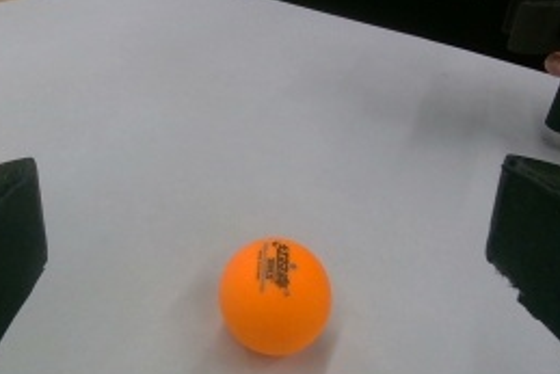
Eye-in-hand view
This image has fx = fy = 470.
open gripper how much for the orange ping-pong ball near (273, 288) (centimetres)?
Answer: 3.8
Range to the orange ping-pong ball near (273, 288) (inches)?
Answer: 6.0
